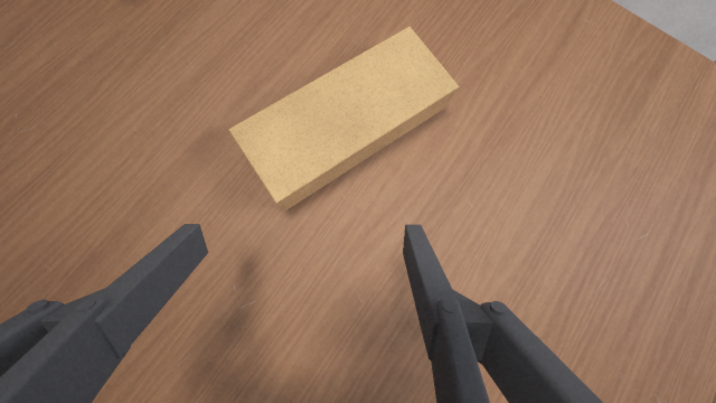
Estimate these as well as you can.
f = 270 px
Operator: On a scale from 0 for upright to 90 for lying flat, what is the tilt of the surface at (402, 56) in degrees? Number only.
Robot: 90
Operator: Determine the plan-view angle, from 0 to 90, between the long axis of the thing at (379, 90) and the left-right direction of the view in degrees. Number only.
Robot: 35
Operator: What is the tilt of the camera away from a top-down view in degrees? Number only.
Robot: 12
